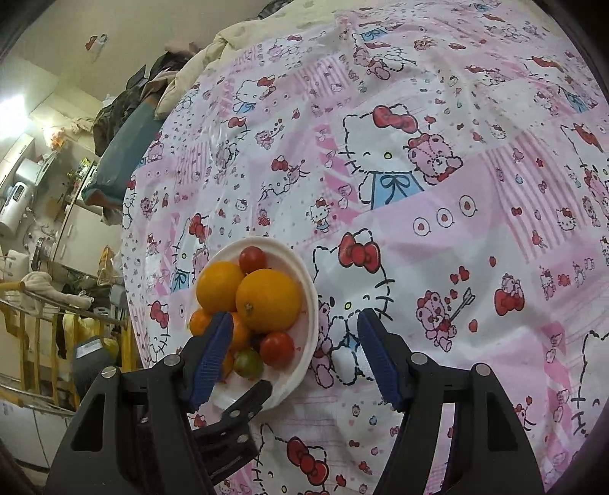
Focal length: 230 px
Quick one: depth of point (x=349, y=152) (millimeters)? 240
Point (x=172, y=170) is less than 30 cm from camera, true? No.
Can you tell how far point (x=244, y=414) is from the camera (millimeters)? 139
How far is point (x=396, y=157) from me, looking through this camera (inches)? 8.0
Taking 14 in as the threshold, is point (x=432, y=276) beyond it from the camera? No.
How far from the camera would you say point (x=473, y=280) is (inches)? 5.5
